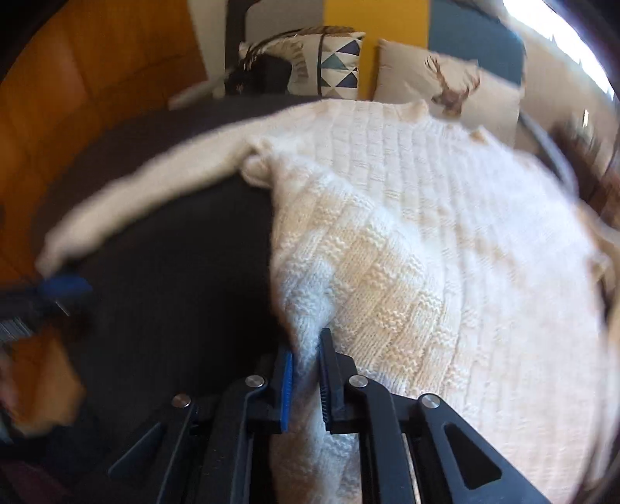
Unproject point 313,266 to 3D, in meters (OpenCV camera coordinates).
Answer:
(0.005, -0.002, 0.123)

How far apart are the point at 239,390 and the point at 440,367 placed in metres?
0.112

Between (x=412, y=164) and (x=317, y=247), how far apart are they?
0.574 ft

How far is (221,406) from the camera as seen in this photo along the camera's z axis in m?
0.063

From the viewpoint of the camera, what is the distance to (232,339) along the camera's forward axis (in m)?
0.156

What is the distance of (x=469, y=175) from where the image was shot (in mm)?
213

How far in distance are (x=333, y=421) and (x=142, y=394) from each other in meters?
0.165

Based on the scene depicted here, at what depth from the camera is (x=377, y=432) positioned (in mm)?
52

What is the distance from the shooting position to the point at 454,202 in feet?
0.622

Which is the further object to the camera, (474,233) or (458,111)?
(458,111)

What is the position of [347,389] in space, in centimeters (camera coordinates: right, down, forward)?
(1.5, 4.1, 7.4)

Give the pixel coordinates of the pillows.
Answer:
[445, 85]

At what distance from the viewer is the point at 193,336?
16.0 centimetres

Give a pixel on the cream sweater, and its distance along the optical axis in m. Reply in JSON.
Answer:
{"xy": [445, 240], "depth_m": 0.167}

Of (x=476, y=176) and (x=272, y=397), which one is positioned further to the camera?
(x=476, y=176)

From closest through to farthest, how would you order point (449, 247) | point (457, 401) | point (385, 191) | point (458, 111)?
1. point (457, 401)
2. point (449, 247)
3. point (385, 191)
4. point (458, 111)

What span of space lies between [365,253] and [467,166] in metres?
0.221

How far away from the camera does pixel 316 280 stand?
121 millimetres

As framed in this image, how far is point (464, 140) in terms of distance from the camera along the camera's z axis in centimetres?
25.4
